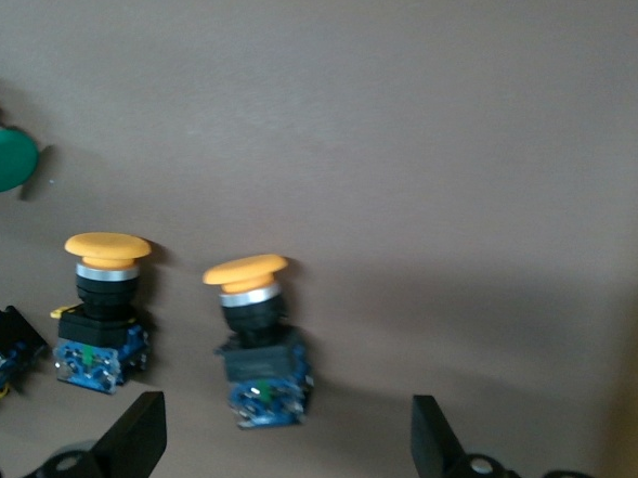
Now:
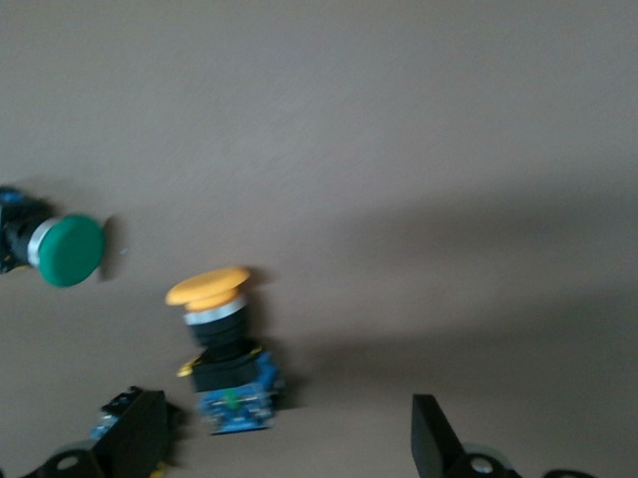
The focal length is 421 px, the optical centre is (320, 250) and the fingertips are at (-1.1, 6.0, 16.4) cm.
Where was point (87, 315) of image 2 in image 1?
out of view
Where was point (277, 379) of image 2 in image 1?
[141, 354]
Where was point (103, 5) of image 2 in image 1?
out of view
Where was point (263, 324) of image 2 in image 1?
[148, 299]
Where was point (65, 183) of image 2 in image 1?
[21, 96]
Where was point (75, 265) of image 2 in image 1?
out of view
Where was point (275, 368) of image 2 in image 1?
[142, 343]
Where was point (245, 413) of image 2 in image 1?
[95, 373]
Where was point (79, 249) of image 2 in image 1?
[8, 163]
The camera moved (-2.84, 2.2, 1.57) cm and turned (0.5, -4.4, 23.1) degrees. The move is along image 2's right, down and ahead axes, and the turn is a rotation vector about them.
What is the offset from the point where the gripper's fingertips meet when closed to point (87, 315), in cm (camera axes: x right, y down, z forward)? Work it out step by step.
In image 1: out of view, so can't triangulate
Depth ≈ 24.2 cm
Right of the camera = (x − centre x) × depth / focal length = (87 − 320) × 24.2 / 421 = -13.4 cm
Down from the camera = (y − centre y) × depth / focal length = (315 − 250) × 24.2 / 421 = 3.7 cm
Offset = (right, down, depth) − fingertips = (-13.4, 3.7, 24.2) − (-1.1, 6.0, 16.4) = (-12.3, -2.3, 7.8) cm
If I closed now, would that point be between the fingertips? no
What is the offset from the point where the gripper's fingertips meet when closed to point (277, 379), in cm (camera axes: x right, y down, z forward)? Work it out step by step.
In image 1: (141, 354)
Lens distortion: small
Without the rotation = (141, 354) rotated by (-0.5, 4.4, -23.1) degrees = (231, 409)
Parallax in x = 231 − 277 = -46 px
Pixels from centre = 231 − 320 = -89 px
Depth = (focal length × move right − pixels from centre × move ahead) / parallax = (421 × (-2.84) − (-89) × 1.57) / (-46) = (-1195.64 − (-139.73)) / (-46) = -1055.91 / (-46) = 23.0 cm
Right of the camera = (x − centre x) × depth / focal length = (277 − 320) × 23.0 / 421 = -2.3 cm
Down from the camera = (y − centre y) × depth / focal length = (379 − 250) × 23.0 / 421 = 7.0 cm
Offset = (right, down, depth) − fingertips = (-2.3, 7.0, 23.0) − (-1.1, 6.0, 16.4) = (-1.2, 1.0, 6.6) cm
If I closed now, would that point be between the fingertips? no
